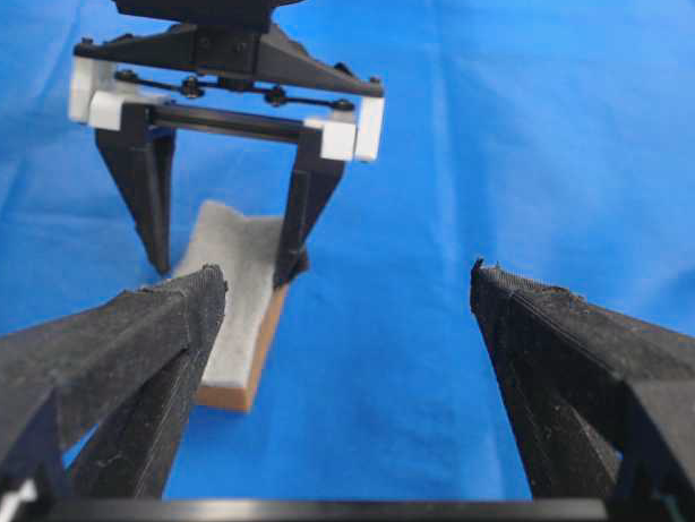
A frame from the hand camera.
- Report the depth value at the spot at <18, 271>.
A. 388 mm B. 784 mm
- A. 388 mm
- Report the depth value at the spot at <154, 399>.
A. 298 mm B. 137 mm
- B. 137 mm
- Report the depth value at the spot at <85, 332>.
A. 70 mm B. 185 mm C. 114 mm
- C. 114 mm
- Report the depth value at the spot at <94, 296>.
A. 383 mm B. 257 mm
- A. 383 mm
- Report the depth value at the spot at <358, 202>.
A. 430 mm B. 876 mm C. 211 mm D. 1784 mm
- A. 430 mm
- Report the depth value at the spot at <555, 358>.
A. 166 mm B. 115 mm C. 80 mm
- B. 115 mm
